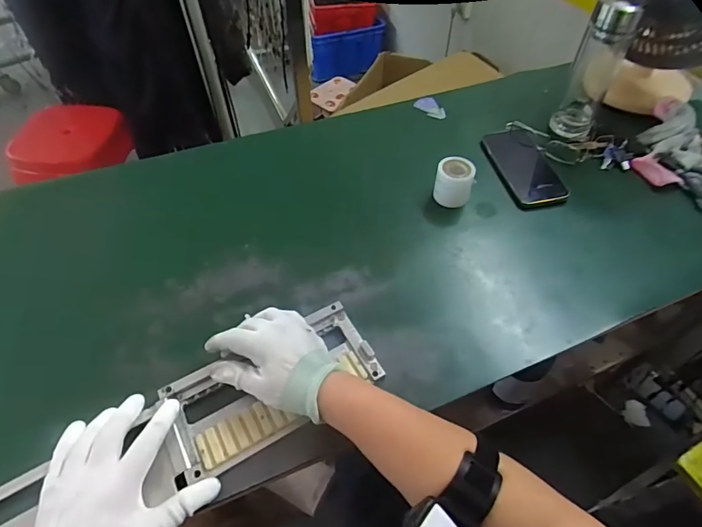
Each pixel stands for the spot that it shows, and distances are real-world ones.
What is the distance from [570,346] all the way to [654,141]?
41.2 centimetres

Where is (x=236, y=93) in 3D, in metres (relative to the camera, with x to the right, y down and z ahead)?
(-0.519, -0.772, 1.988)

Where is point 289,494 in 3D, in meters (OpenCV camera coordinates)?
(-0.102, 0.381, 0.750)

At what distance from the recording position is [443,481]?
359mm

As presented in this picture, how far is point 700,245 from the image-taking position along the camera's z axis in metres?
0.532

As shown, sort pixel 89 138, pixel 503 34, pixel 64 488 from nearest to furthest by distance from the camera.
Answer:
pixel 64 488 < pixel 89 138 < pixel 503 34

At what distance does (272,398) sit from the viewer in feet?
1.319

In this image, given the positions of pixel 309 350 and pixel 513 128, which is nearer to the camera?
pixel 309 350

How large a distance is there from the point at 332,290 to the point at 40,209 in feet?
1.350

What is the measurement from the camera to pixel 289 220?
711 mm

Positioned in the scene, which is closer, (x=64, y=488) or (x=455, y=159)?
(x=64, y=488)

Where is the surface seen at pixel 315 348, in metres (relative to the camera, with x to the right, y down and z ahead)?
(-0.034, 0.081, 0.428)

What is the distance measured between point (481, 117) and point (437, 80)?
2.462ft

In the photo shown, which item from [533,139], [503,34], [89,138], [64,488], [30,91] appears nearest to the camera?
[64,488]

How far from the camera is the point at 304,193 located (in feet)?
2.339

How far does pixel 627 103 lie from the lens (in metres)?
0.795

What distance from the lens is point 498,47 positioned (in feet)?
4.998

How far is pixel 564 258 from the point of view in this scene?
56.8 centimetres

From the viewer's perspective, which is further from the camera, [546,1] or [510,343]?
[546,1]

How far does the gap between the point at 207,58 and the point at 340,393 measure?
2.600ft

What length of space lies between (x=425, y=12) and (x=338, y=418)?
6.601ft

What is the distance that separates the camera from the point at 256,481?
405 millimetres

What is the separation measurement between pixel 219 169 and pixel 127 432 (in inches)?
16.94
